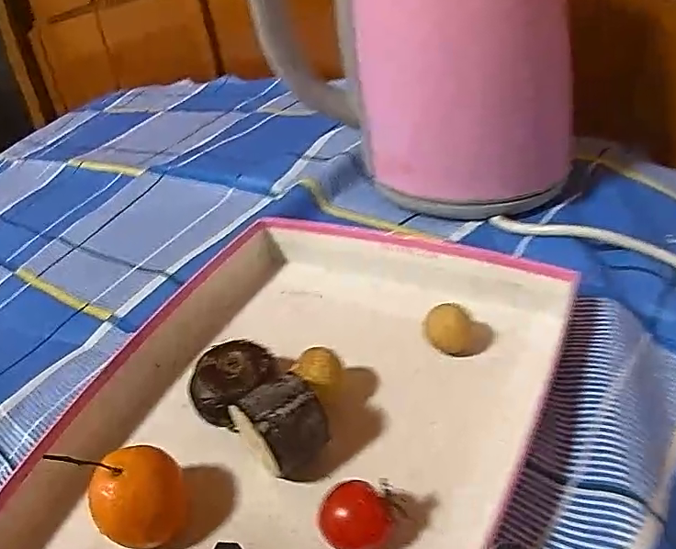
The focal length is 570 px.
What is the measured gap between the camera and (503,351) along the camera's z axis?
253 millimetres

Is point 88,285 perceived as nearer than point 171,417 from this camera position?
No

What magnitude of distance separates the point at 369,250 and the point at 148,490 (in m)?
0.172

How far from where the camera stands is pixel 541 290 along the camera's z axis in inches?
10.12

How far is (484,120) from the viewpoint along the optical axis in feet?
1.032

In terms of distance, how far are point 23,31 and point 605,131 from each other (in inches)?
72.54

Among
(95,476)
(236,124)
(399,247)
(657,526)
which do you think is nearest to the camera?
(657,526)

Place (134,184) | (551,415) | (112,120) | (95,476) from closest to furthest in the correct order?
(95,476) < (551,415) < (134,184) < (112,120)

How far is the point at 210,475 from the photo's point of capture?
0.728 feet

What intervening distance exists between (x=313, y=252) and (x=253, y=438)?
0.469 feet

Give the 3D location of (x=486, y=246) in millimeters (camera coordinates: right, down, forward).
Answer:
(86, -18, 325)

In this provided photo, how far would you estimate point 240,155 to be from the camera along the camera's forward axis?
50.2 cm

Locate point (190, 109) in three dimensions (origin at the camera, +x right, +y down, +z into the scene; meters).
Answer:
(-0.182, -0.213, 0.674)

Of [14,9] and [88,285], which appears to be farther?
[14,9]

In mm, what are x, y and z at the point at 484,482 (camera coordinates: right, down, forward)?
(56, 77, 198)

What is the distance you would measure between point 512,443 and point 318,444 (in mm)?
78

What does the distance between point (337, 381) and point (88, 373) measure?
15.3cm

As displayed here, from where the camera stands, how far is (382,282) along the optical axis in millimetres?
305

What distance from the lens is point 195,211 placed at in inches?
16.96

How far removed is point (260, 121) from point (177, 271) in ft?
0.853

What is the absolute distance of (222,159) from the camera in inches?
19.66

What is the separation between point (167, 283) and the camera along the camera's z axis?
1.169 feet

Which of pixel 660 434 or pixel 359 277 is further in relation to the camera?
pixel 359 277
